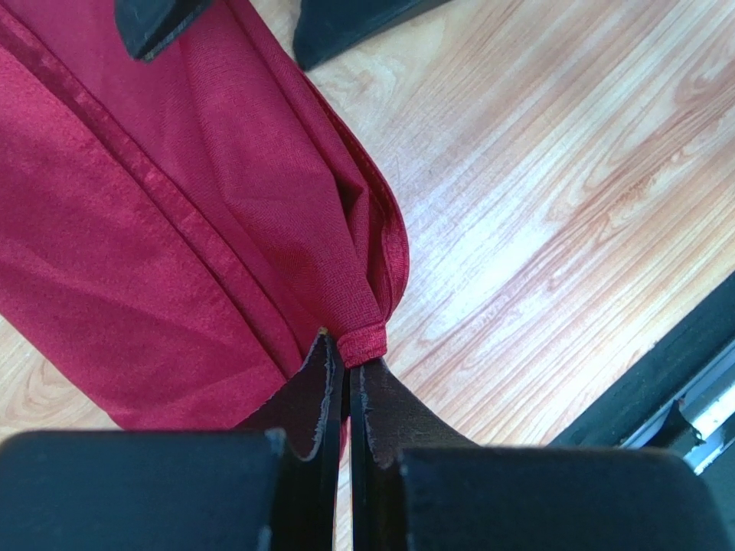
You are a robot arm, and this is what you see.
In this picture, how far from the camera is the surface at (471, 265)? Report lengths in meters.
0.214 m.
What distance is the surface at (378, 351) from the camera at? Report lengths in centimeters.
Roughly 12.7 cm.
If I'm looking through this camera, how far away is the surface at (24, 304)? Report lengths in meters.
It's roughly 0.187 m from the lens.
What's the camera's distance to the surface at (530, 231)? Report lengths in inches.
Somewhere near 8.5 in.
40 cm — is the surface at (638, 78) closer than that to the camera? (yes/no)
Yes
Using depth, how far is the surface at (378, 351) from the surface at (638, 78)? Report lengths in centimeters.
It comes to 17.7 cm.
